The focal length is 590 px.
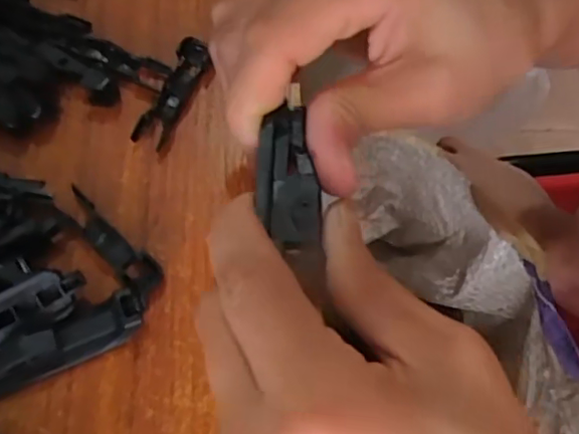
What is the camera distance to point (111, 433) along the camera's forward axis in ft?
0.701

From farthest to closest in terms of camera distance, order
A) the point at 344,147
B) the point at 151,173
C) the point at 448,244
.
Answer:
the point at 448,244 → the point at 151,173 → the point at 344,147

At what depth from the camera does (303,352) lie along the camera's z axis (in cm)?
12.0

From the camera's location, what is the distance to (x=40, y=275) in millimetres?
217

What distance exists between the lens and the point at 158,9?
0.282m

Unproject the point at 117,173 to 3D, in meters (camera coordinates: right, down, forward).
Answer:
(-0.073, -0.019, 0.251)

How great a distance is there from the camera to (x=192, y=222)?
0.244 meters

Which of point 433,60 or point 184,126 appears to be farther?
point 184,126

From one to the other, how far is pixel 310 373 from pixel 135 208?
0.491ft

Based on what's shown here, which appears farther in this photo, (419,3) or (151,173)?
(151,173)

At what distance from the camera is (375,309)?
149mm

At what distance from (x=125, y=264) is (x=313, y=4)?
0.130m

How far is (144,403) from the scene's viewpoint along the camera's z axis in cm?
21.8

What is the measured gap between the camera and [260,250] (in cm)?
14.1

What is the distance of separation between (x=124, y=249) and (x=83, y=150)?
5.0 centimetres

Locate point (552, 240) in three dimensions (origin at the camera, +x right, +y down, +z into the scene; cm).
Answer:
(16.7, 1.5, 37.6)

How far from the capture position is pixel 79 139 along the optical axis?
256 mm

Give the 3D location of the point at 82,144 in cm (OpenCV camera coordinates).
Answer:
(-8.9, -3.1, 25.5)

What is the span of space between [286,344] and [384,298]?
3.7 cm

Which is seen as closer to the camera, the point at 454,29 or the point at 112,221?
the point at 454,29

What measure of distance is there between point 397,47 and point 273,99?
0.134ft

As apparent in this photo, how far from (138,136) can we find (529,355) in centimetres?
20.2

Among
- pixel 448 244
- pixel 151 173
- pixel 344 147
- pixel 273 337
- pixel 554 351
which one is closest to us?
pixel 273 337
